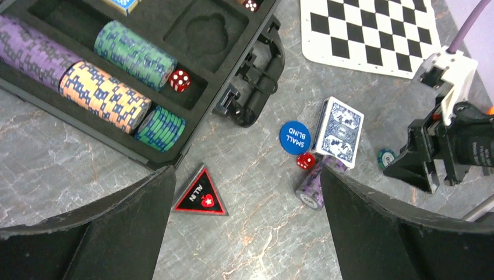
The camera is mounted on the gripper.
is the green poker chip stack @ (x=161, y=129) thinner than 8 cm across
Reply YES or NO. YES
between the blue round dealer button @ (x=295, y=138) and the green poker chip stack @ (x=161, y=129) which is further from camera The blue round dealer button
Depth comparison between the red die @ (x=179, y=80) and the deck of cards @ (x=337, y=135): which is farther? The deck of cards
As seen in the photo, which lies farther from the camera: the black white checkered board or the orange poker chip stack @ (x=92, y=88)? The black white checkered board
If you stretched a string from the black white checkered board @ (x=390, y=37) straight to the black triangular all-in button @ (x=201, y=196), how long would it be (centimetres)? 45.3 cm
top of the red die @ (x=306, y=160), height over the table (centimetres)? 1.7 cm
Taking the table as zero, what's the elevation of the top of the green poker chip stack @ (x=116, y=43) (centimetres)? 7.1 cm
